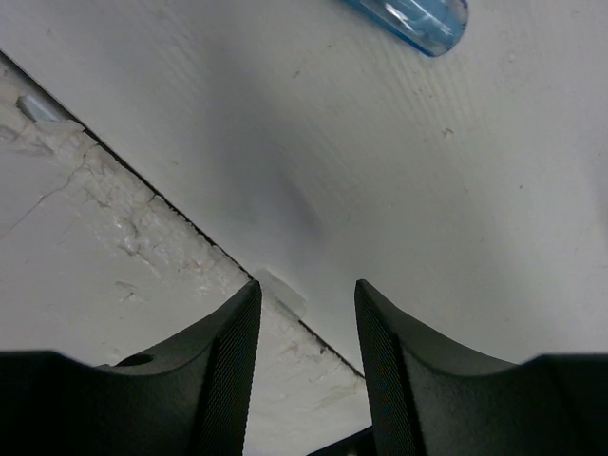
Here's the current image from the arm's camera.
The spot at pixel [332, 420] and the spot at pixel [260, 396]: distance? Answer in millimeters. 62 millimeters
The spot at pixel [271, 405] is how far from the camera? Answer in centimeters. 24.6 centimeters
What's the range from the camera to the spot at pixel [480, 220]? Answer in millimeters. 183 millimeters
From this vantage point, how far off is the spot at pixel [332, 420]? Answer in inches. 10.5 inches
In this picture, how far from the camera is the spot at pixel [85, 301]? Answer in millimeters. 181 millimeters
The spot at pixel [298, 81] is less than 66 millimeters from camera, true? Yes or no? no
